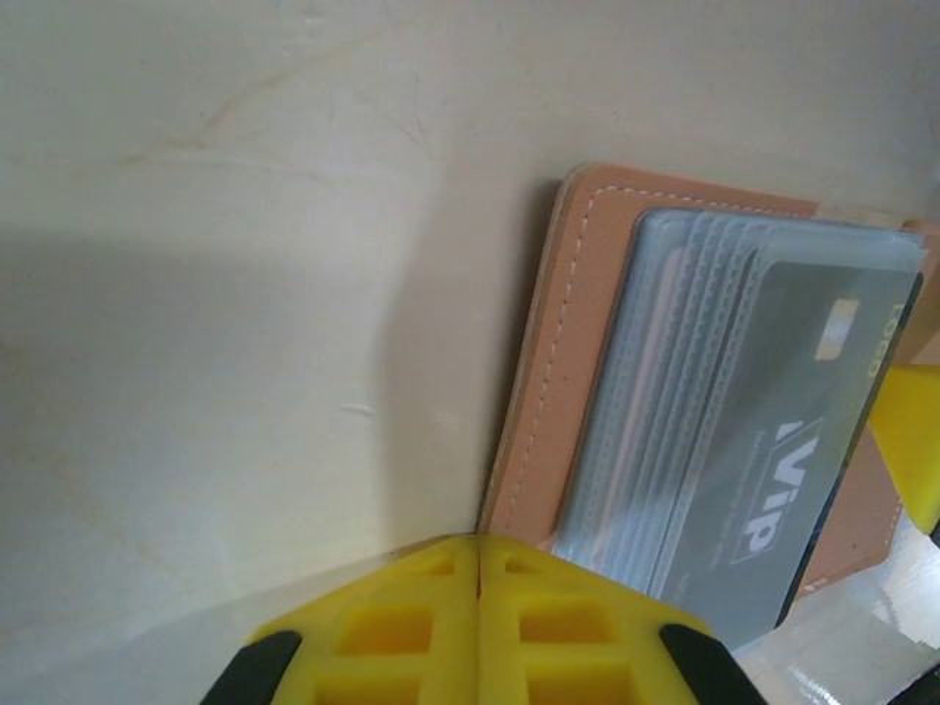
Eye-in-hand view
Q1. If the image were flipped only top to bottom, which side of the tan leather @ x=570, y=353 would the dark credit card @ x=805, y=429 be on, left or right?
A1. right

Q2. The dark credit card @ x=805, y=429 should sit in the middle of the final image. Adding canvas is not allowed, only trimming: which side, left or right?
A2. left

